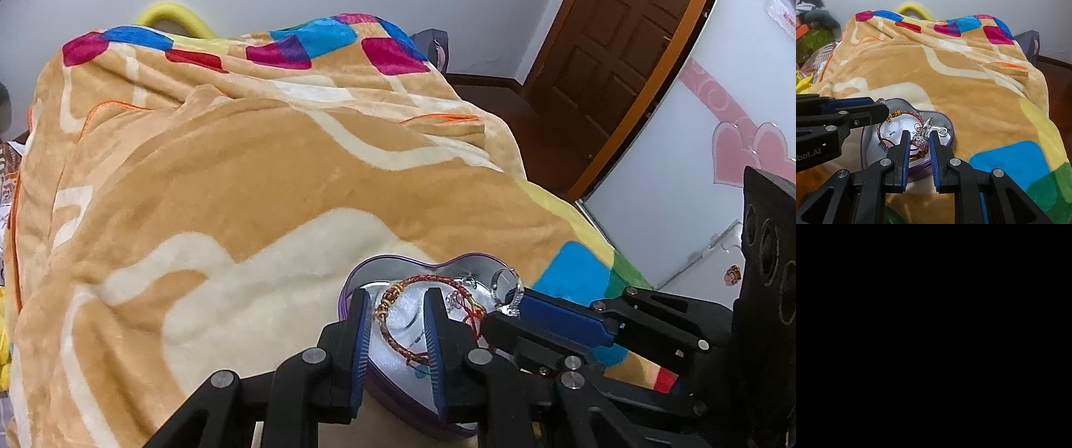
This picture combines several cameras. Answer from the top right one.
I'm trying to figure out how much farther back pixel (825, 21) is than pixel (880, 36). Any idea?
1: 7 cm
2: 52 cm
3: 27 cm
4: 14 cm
2
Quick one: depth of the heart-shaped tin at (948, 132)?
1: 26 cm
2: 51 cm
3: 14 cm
3
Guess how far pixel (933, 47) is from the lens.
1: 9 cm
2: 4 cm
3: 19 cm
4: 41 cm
4
